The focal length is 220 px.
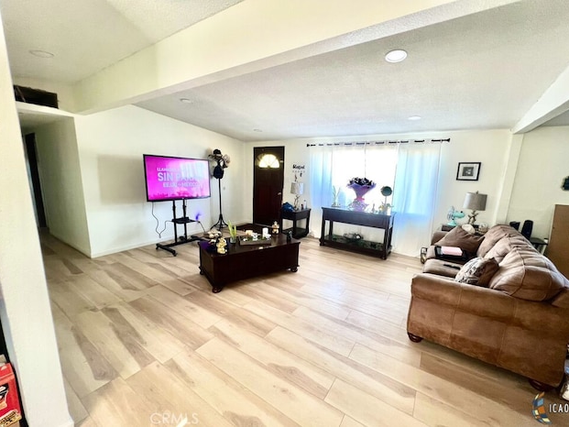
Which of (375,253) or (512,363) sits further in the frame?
(375,253)

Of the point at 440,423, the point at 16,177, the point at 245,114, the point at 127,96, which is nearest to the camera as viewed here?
the point at 16,177

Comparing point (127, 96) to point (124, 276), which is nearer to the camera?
point (127, 96)

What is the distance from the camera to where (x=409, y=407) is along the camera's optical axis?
1.39m

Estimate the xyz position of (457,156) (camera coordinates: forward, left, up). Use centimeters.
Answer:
(355, -281, 93)

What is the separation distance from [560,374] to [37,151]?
24.9 ft

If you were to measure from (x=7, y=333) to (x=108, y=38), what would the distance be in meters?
2.24

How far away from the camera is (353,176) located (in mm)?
4447

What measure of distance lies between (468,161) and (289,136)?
10.7ft

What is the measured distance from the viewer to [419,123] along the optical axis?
10.6ft

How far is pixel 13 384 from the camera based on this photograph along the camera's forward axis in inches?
42.6

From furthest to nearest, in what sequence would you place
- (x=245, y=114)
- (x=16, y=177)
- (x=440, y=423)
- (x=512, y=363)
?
(x=245, y=114)
(x=512, y=363)
(x=440, y=423)
(x=16, y=177)

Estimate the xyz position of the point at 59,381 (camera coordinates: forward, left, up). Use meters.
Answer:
(1.16, 1.16, -0.86)

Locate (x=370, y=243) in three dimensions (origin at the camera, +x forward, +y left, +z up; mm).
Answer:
(4251, -1665, -572)

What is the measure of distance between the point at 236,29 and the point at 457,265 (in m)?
3.14

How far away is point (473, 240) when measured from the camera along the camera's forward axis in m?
2.91

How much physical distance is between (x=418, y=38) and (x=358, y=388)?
7.87 ft

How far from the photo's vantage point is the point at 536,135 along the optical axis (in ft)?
10.1

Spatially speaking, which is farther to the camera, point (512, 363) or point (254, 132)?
point (254, 132)

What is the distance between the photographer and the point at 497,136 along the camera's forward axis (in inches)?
129

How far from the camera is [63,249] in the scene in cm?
384

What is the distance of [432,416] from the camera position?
133 cm

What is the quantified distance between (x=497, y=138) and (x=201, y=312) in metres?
4.67
